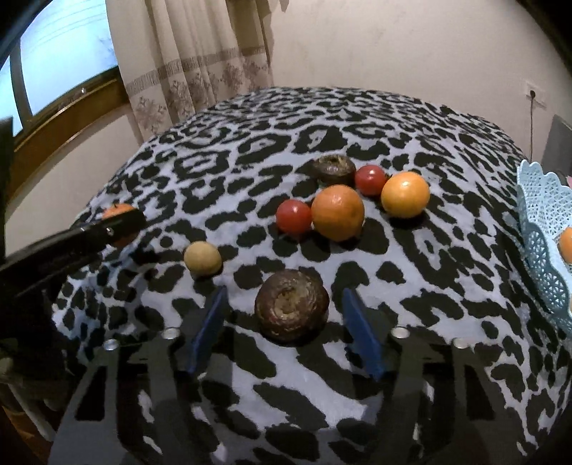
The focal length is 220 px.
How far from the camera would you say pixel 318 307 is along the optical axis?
11.1 centimetres

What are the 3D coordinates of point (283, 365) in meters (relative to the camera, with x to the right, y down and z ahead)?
(0.000, 0.072, 0.107)

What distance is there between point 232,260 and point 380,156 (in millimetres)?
192

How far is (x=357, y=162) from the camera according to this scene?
0.723 ft

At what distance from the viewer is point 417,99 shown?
0.345m

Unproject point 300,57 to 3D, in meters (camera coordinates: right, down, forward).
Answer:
(0.092, -0.966, 0.907)

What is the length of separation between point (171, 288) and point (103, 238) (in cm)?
6.5

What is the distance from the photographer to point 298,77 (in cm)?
100.6

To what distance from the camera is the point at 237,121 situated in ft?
1.119

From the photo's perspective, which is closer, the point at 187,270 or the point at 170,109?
the point at 187,270

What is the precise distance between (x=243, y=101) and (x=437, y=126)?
16.15 inches

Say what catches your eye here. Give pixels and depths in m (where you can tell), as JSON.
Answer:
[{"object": "light blue lace basket", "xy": [543, 229]}, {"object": "pale round fruit", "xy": [203, 258], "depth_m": 0.145}, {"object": "dark brown wrinkled fruit", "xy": [291, 309], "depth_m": 0.111}]

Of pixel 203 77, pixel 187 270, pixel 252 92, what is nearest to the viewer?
pixel 187 270

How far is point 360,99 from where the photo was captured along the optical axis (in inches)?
14.07

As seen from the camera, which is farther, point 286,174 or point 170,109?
point 170,109

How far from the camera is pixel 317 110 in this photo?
0.329 m

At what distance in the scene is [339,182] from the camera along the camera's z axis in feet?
0.620

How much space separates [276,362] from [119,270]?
169mm
